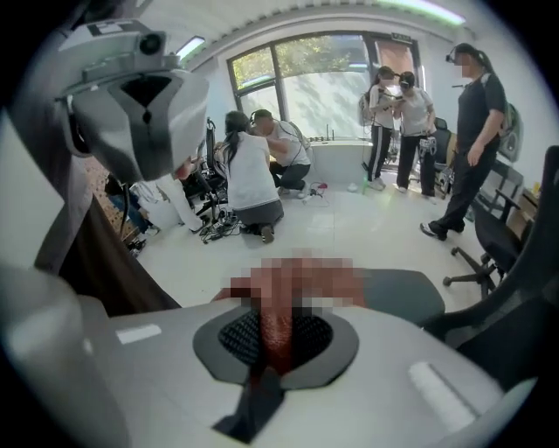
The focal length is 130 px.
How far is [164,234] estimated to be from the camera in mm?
1556

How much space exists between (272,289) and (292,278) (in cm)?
1.7

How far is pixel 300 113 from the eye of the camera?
6.084ft

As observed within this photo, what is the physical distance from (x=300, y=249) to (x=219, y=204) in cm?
129.8

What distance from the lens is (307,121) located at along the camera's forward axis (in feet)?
6.24

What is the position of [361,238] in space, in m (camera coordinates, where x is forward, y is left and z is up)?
(1.000, -0.670, -0.104)

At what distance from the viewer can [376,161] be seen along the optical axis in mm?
1365

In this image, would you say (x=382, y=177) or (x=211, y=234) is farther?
(x=382, y=177)

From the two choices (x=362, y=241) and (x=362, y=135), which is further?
(x=362, y=135)

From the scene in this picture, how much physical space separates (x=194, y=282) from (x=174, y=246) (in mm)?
716

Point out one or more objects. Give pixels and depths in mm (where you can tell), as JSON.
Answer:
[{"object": "cloth", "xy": [277, 329], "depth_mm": 81}, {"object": "grey armrest", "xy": [403, 295]}]

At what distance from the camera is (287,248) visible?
1.05 metres

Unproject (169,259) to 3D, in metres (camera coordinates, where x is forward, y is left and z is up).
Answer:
(1.152, 1.213, -0.361)

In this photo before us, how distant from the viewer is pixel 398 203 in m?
1.27

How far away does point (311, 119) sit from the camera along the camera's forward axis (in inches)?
73.46

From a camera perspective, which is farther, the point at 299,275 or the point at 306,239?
the point at 306,239

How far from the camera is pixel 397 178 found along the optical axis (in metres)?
1.45

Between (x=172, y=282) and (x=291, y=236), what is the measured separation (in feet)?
3.79
